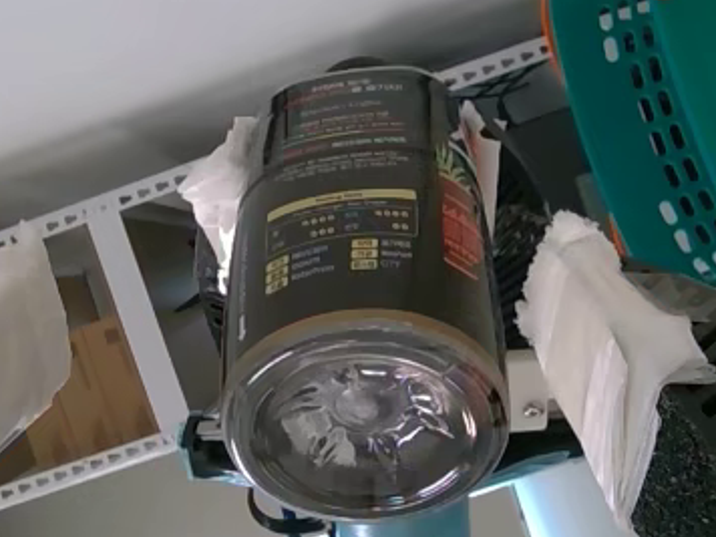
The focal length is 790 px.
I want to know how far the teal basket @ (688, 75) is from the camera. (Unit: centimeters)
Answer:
51.3 centimeters.
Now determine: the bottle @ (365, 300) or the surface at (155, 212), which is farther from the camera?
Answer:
The surface at (155, 212).
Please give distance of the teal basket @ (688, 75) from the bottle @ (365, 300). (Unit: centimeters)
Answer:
43.6 centimeters.
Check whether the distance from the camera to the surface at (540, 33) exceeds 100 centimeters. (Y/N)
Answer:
Y.
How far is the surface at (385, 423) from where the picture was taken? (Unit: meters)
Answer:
0.172 meters.
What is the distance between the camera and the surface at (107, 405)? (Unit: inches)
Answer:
49.0 inches.
